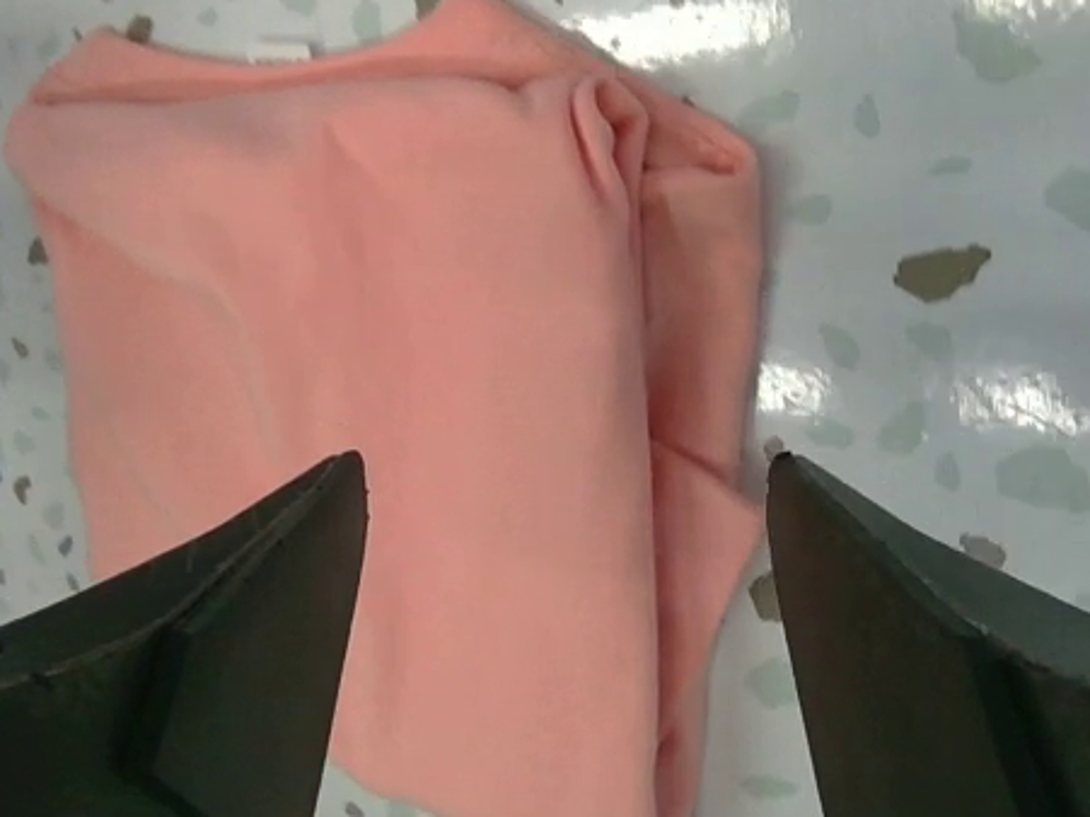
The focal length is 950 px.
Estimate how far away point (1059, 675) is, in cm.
6.4
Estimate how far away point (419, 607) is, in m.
0.267
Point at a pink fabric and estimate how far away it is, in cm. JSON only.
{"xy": [453, 252], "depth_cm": 22.6}
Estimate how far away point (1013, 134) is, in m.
0.185
